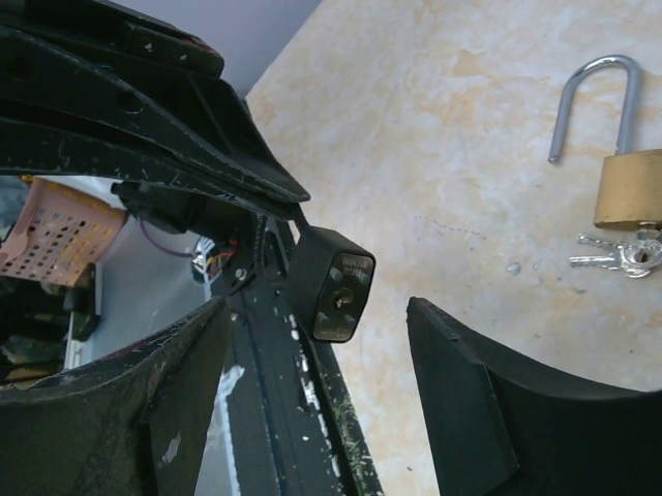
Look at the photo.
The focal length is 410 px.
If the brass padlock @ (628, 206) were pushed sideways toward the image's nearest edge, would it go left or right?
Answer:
right
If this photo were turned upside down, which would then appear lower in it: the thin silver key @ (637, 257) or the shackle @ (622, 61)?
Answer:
the shackle
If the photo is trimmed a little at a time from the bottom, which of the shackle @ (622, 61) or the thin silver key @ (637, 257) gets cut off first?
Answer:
the thin silver key
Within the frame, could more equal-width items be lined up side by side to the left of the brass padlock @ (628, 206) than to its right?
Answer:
yes
